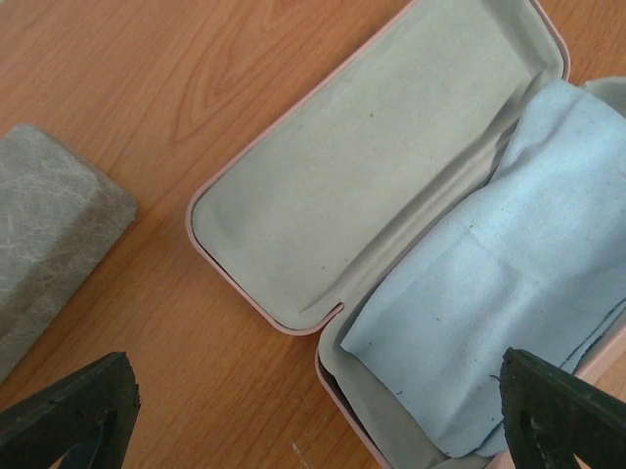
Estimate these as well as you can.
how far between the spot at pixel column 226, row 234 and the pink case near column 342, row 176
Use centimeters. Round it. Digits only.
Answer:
5
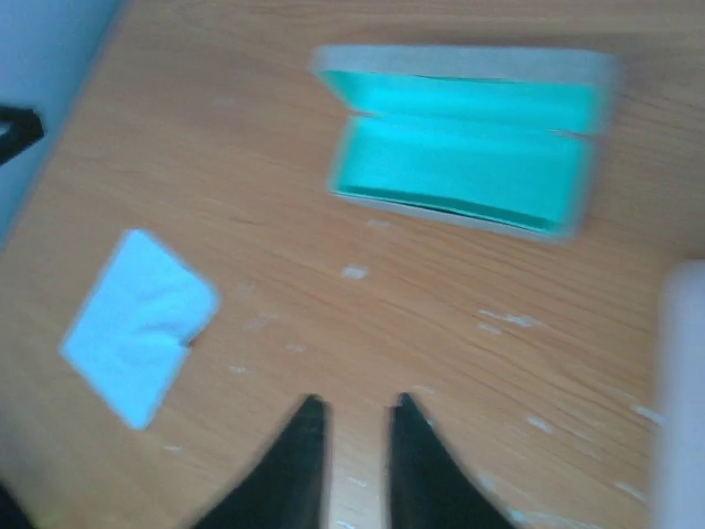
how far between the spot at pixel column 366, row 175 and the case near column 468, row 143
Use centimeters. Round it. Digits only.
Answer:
8
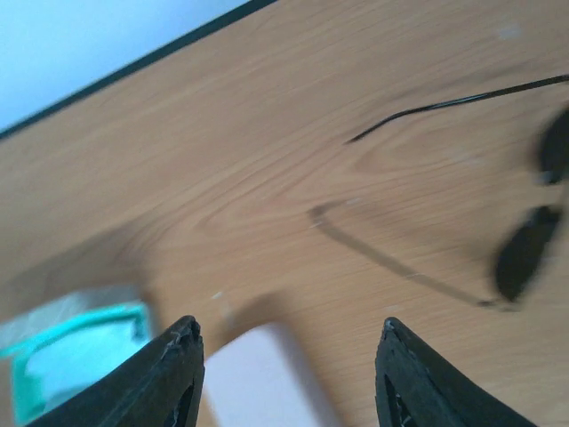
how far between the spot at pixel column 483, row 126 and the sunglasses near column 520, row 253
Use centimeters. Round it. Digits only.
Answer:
9
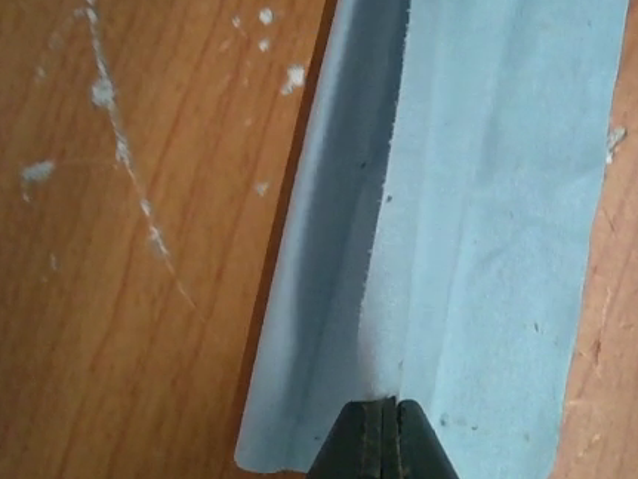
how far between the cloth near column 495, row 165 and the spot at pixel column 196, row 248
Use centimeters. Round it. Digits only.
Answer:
7
